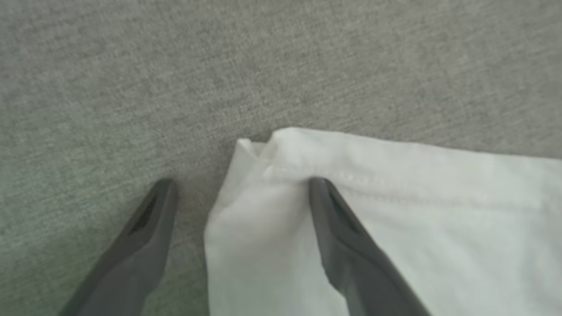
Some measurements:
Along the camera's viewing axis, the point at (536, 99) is 14.1 cm out.
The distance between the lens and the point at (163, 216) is 8.6 cm.
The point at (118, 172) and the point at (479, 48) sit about 13.3 cm from each other.
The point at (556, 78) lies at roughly 14.2 cm from the camera.
